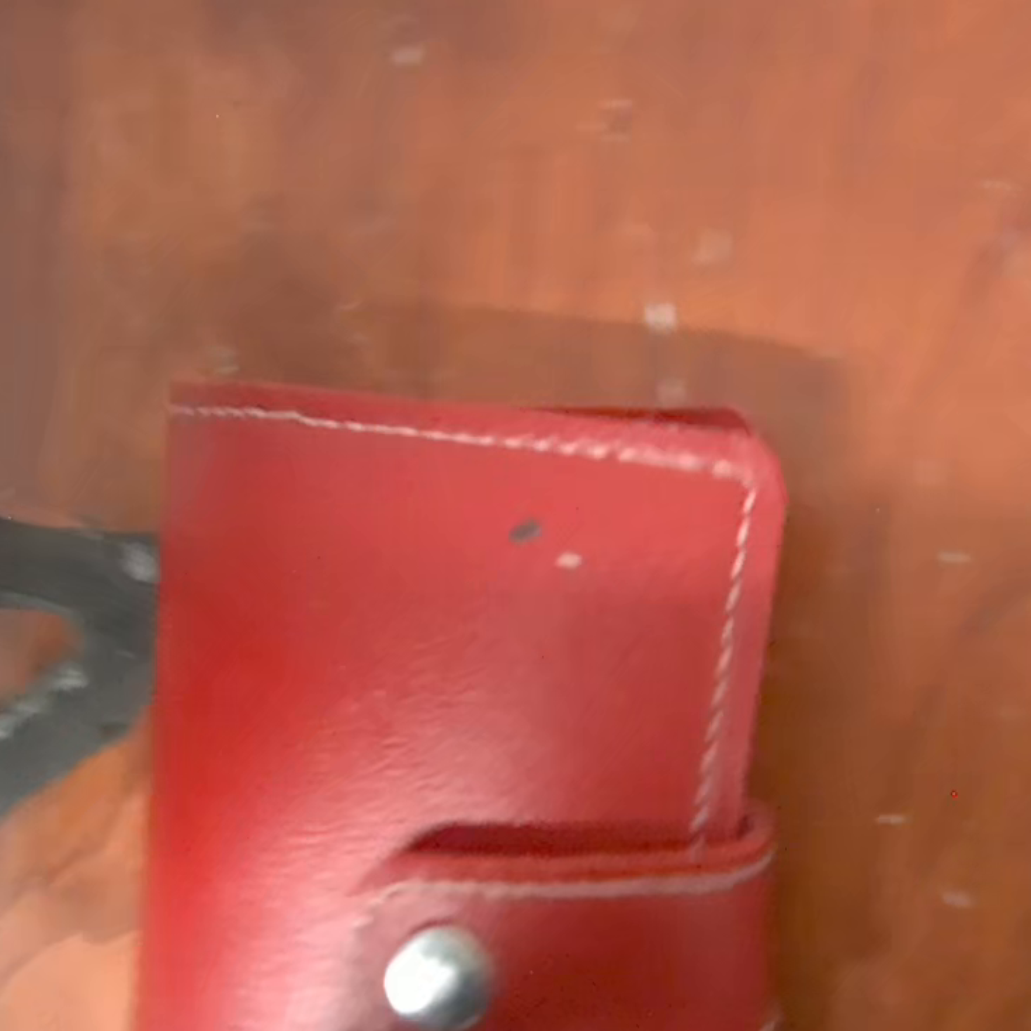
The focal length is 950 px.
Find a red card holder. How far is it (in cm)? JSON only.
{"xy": [461, 597], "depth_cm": 9.4}
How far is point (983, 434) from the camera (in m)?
0.099
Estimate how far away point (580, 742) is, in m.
0.092
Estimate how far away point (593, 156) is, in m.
0.113
